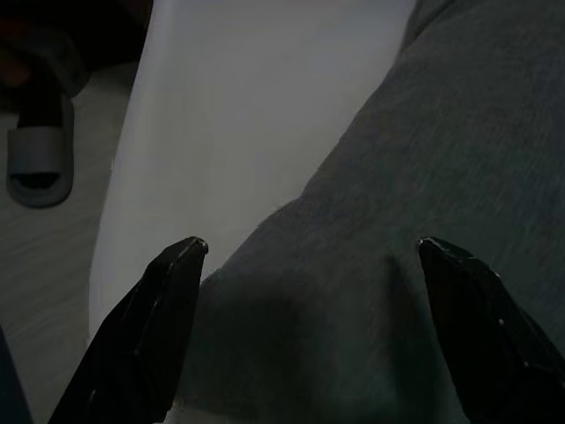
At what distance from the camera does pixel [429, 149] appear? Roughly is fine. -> 14 cm
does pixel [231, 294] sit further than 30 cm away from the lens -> nope
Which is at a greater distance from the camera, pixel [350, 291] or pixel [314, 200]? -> pixel [314, 200]
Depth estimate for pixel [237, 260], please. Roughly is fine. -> 13 cm
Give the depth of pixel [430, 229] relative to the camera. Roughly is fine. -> 13 cm
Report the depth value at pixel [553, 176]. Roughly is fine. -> 14 cm
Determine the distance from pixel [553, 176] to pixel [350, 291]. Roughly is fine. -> 9 cm
